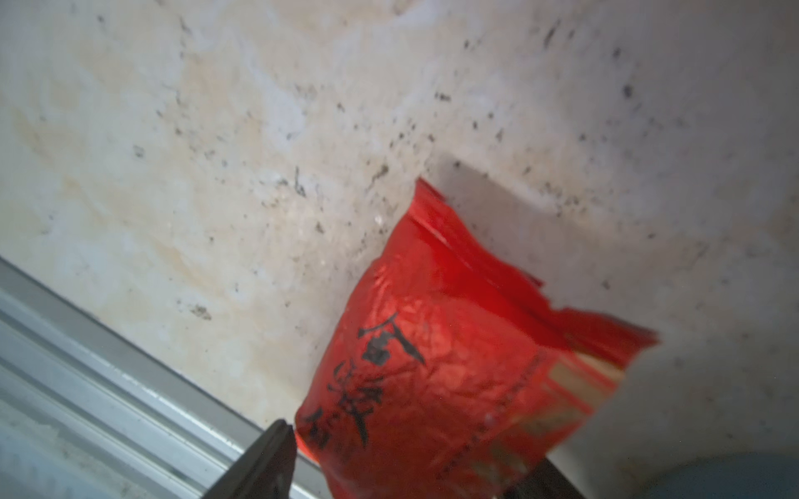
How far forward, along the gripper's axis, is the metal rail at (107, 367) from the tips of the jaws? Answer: 25mm
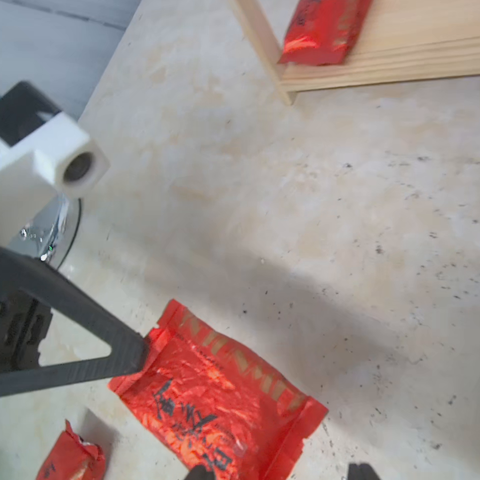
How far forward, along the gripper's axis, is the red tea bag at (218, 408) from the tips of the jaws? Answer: 40mm
